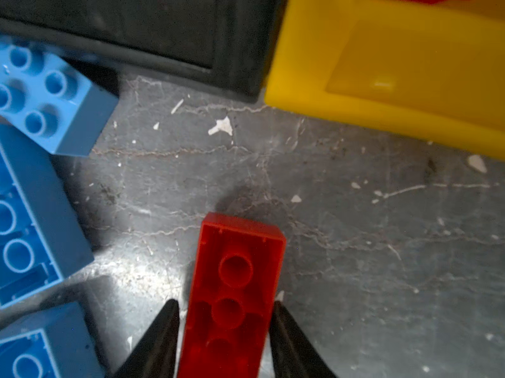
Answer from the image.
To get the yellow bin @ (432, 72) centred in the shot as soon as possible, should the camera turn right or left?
Right.
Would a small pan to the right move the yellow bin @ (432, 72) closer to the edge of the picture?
No.
